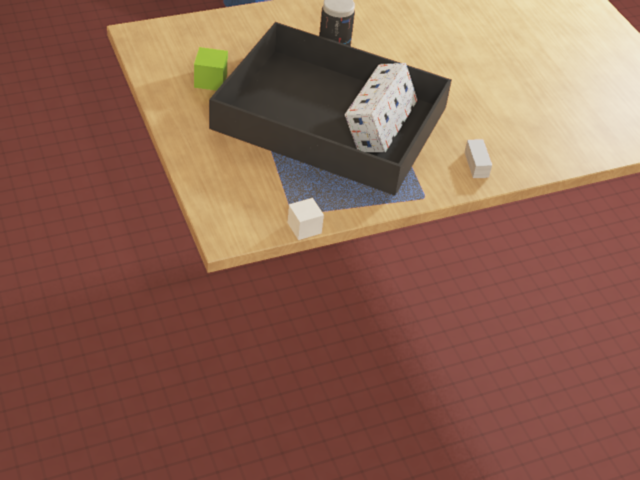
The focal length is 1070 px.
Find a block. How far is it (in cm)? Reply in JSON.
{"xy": [210, 68], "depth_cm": 217.3}
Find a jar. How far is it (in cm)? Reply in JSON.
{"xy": [337, 20], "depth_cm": 222.6}
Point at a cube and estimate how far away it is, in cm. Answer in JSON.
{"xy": [305, 219], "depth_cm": 190.8}
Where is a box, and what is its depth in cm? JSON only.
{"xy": [381, 108], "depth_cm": 206.1}
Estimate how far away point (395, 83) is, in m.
2.111
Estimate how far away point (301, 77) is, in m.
2.260
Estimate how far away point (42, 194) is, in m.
3.183
